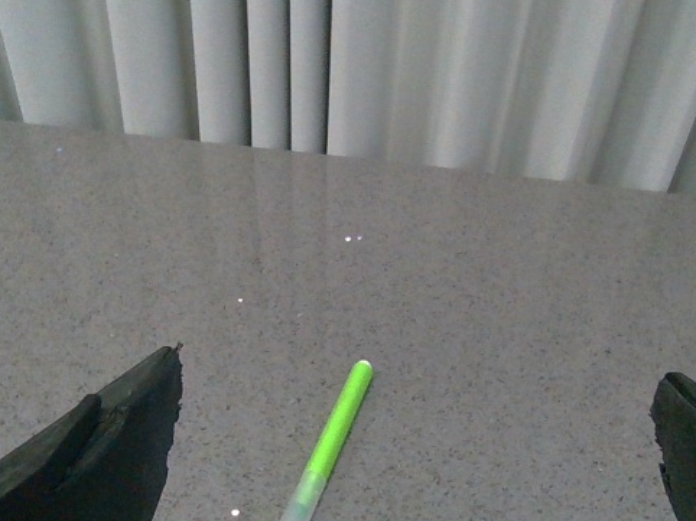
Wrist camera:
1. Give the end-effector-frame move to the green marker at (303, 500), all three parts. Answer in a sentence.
Move the gripper 4.2 cm left, 21.5 cm down and 13.2 cm forward.
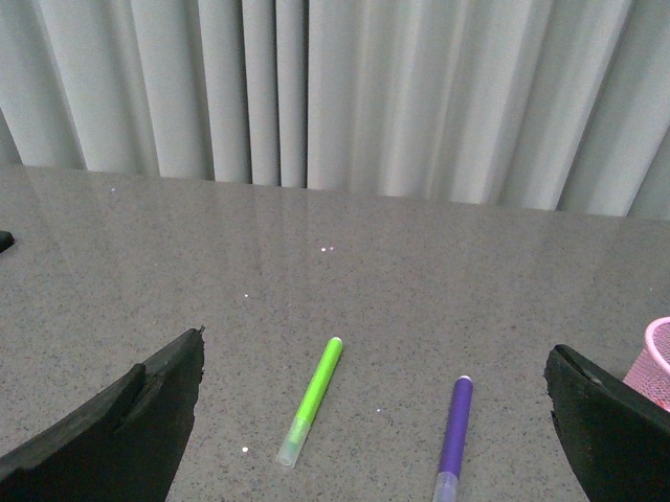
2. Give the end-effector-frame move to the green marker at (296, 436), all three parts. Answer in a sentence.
Move the gripper 3.8 cm left, 21.6 cm down and 13.5 cm forward.
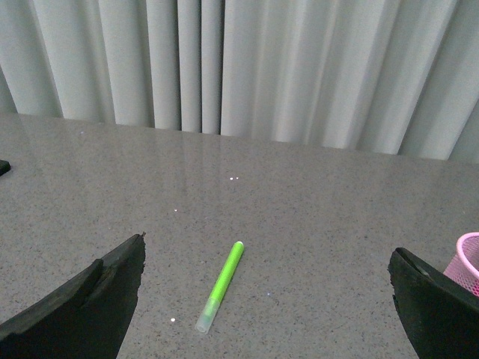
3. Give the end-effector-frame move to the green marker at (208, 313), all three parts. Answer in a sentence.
Move the gripper 4.2 cm left, 21.7 cm down and 13.4 cm forward.
